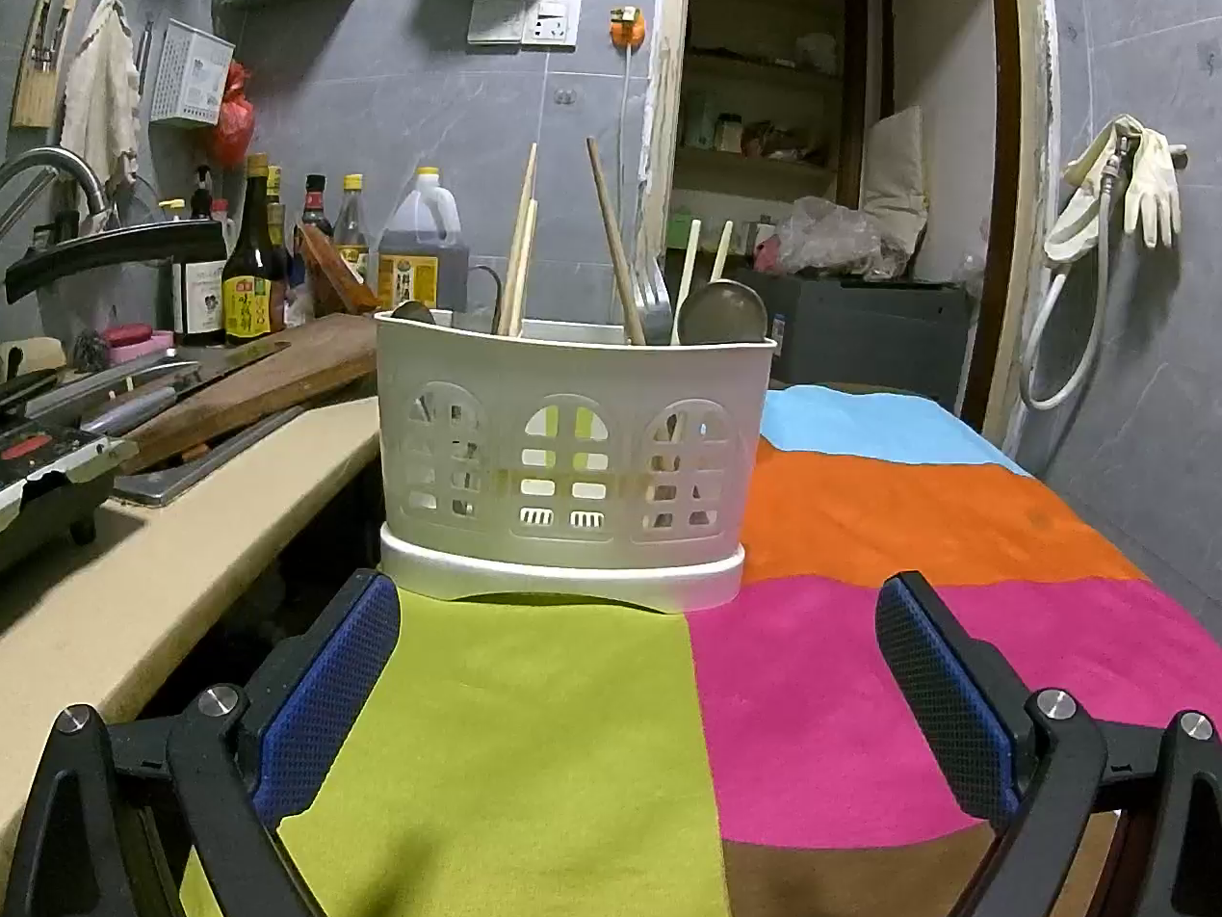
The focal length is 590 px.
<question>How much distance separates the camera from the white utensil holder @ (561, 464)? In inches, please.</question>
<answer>I'd estimate 9.8 inches.</answer>
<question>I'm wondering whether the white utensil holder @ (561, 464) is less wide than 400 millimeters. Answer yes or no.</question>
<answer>Yes.</answer>
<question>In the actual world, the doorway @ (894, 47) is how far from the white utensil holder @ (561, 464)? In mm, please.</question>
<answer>2193 millimeters</answer>
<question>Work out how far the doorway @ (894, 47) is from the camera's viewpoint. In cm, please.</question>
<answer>I'd say 169.6 centimeters.</answer>
